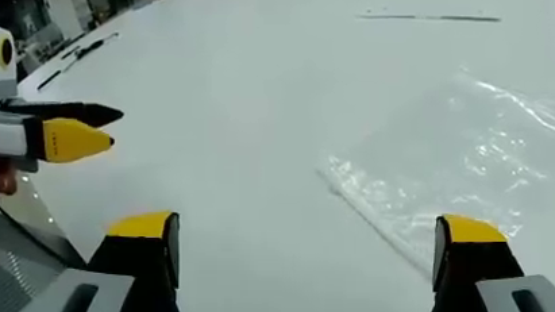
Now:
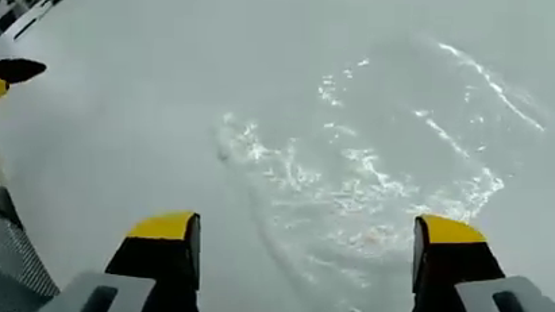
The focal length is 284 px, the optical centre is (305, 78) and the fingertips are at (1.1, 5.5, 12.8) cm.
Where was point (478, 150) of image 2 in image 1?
[520, 167]
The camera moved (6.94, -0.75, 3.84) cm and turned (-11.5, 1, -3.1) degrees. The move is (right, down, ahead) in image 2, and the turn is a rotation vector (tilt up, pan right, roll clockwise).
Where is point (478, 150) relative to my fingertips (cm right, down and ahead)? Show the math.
In image 1: (520, 167)
Lens distortion: too large to triangulate
Depth ~ 16.7 cm
Right of the camera ~ 12.0 cm
Down from the camera ~ 5.0 cm
Offset = (right, down, depth) - fingertips = (12.0, 5.0, 16.7) - (1.1, 5.5, 12.8) = (10.9, -0.5, 3.9) cm
Would closing now pinch that exact spot? no
